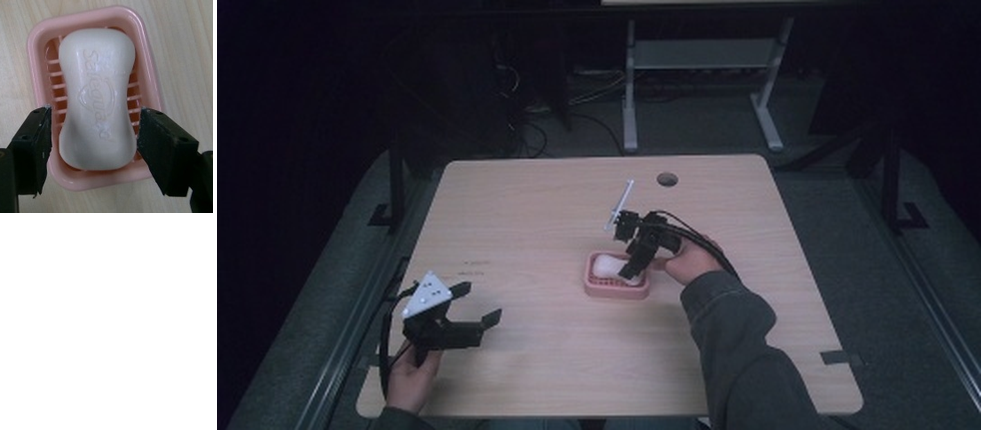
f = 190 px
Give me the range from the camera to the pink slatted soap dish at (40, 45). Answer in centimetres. Its depth is about 12.9 cm.
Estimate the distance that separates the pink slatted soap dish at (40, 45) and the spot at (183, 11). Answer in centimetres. 12.6 cm
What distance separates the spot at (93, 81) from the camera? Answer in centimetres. Close to 11.6 cm.
